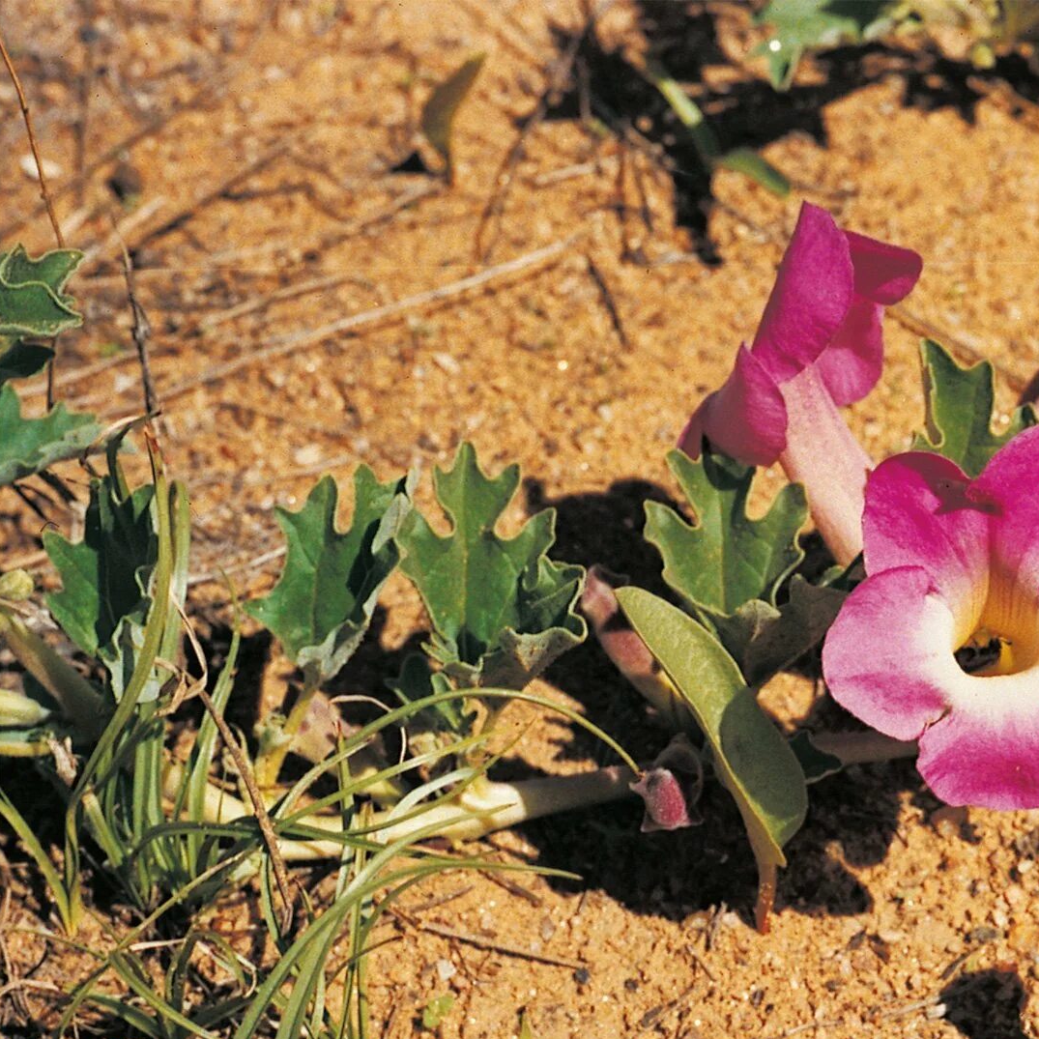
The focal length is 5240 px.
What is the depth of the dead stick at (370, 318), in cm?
79.5
